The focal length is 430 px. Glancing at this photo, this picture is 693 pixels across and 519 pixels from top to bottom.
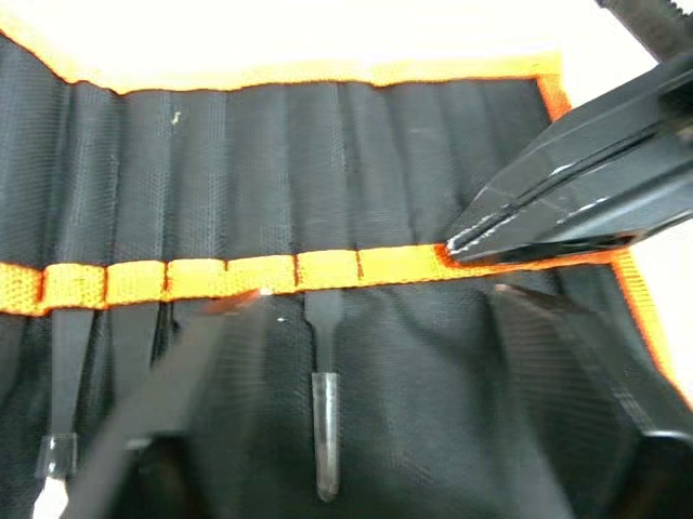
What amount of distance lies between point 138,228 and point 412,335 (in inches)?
2.87

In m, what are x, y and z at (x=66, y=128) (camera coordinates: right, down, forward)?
(-0.076, -0.035, 0.114)

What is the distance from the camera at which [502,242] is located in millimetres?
103

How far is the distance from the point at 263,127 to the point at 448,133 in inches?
2.23

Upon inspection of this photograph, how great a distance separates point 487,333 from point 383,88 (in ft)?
0.284

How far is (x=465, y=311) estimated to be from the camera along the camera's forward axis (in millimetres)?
99

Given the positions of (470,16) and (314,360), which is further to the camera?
(470,16)

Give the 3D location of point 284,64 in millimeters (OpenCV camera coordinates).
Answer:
(-20, -62, 136)

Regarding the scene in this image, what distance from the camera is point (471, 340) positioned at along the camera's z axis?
3.79 inches

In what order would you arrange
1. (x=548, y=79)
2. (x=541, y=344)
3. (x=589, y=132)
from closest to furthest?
(x=541, y=344) → (x=589, y=132) → (x=548, y=79)

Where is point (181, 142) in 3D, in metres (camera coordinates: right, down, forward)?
(-0.047, -0.033, 0.121)

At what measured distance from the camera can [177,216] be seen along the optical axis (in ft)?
0.363

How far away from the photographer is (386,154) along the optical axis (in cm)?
12.7

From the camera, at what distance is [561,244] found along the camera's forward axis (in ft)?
0.336

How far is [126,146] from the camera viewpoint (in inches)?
4.65

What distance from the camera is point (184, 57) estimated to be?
132mm

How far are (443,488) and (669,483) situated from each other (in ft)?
0.138

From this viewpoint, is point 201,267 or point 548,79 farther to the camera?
point 548,79

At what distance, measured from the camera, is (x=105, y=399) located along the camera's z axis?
93mm

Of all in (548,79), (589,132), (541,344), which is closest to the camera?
(541,344)

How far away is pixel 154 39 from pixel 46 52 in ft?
0.098

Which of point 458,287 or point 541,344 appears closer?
point 541,344
